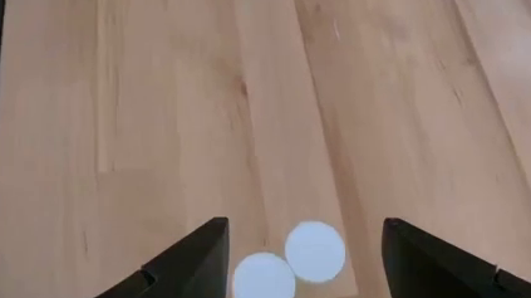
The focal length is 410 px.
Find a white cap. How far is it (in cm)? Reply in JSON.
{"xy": [315, 244], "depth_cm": 17.6}
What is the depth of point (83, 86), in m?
0.259
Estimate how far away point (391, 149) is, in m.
0.276
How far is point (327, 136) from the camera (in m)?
0.272
